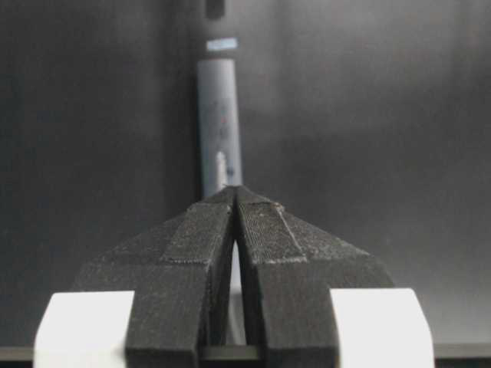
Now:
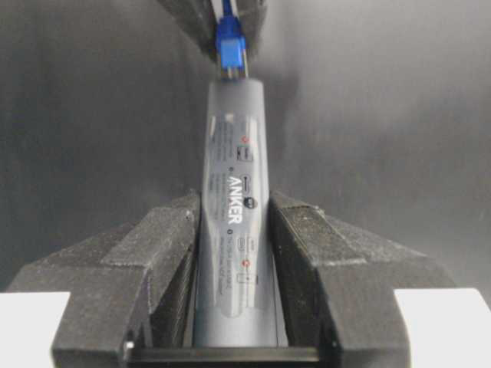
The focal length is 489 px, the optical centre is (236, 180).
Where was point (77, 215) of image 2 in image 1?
[82, 85]
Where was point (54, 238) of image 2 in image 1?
[61, 103]
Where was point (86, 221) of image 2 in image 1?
[89, 90]
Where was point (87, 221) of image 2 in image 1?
[91, 90]
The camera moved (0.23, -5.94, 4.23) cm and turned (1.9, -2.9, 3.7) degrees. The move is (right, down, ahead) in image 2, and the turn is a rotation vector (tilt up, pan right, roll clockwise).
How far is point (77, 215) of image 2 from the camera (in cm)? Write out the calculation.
Match in image 1: (82, 85)
Lens distortion: small
Without the rotation = (82, 85) rotated by (-1.9, 2.9, -3.7) degrees = (104, 112)
Parallax in y = 112 - 215 = -103 px
Pixels from centre = 112 - 180 = -68 px
Depth = (focal length * move down - pixels from centre * move ahead) / parallax = (489 * (-5.94) - (-68) * 4.23) / (-103) = (-2904.66 - (-287.64)) / (-103) = -2617.02 / (-103) = 25.4 cm
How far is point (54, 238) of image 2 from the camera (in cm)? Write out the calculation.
Match in image 1: (61, 103)
Lens distortion: small
Without the rotation = (61, 103) rotated by (-1.9, 2.9, -3.7) degrees = (85, 131)
Parallax in y = 131 - 238 = -107 px
Pixels from centre = 131 - 180 = -49 px
Depth = (focal length * move down - pixels from centre * move ahead) / parallax = (489 * (-5.94) - (-49) * 4.23) / (-107) = (-2904.66 - (-207.27)) / (-107) = -2697.39 / (-107) = 25.2 cm
